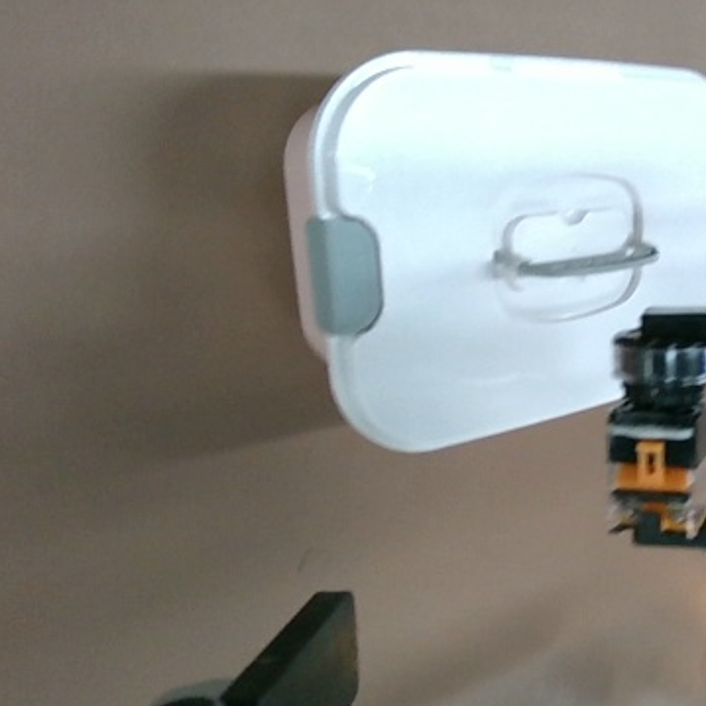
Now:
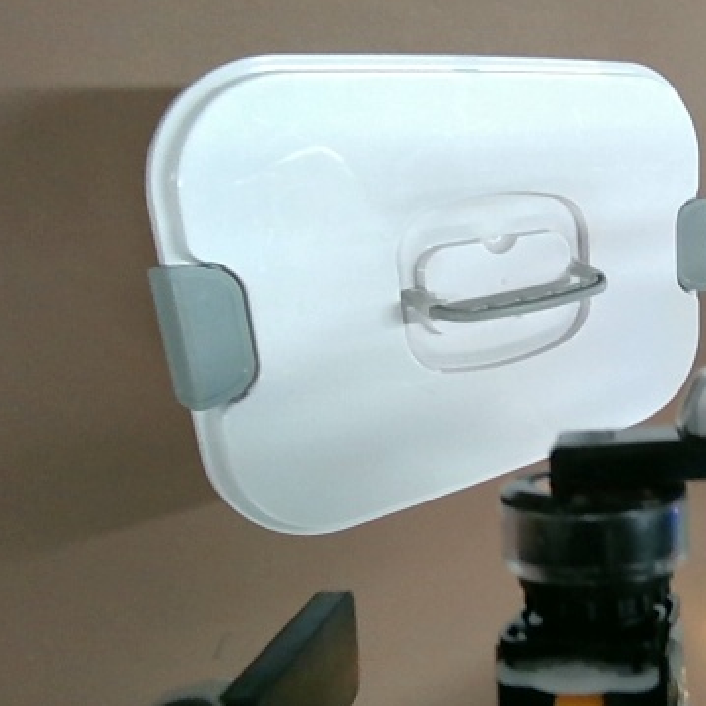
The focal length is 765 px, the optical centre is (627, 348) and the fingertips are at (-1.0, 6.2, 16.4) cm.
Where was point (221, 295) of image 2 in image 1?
[360, 243]
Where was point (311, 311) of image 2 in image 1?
[425, 262]
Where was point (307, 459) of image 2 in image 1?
[414, 385]
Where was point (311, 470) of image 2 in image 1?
[416, 396]
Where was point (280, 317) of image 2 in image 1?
[401, 265]
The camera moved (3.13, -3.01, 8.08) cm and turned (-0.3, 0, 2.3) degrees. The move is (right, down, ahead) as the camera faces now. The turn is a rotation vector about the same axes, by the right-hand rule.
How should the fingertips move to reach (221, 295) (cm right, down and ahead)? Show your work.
Same point in image 1: (360, 243)
Lens distortion: small
With the camera's turn undone = (360, 243) rotated by (0.3, 0, -2.3) degrees = (356, 250)
Shift in x = 356 - 221 = 135 px
Pixels from centre = 356 - 627 = -271 px
Depth = (focal length * move right - pixels from centre * move ahead) / shift = (765 * 3.13 - (-271) * 8.08) / 135 = (2394.45 - (-2189.68)) / 135 = 4584.13 / 135 = 34.0 cm
Right of the camera ≈ -18.3 cm
Down from the camera ≈ -2.4 cm
From the fingertips = (right, down, depth) - fingertips = (-18.3, -2.4, 34.0) - (-1.0, 6.2, 16.4) = (-17.3, -8.6, 17.6) cm
Between the fingers? no
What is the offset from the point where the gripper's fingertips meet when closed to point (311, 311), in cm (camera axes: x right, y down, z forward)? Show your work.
Same point in image 1: (425, 262)
Lens distortion: small
With the camera's turn undone = (425, 262) rotated by (0.3, 0, -2.3) degrees = (422, 266)
Shift in x = 422 - 311 = 111 px
Pixels from centre = 422 - 627 = -205 px
Depth = (focal length * move right - pixels from centre * move ahead) / shift = (765 * 3.13 - (-205) * 8.08) / 111 = (2394.45 - (-1656.4)) / 111 = 4050.85 / 111 = 36.5 cm
Right of the camera = (x - centre x) * depth / focal length = (311 - 627) * 36.5 / 765 = -15.1 cm
Down from the camera = (y - centre y) * depth / focal length = (311 - 348) * 36.5 / 765 = -1.8 cm
From the fingertips = (right, down, depth) - fingertips = (-15.1, -1.8, 36.5) - (-1.0, 6.2, 16.4) = (-14.1, -8.0, 20.1) cm
Between the fingers? no
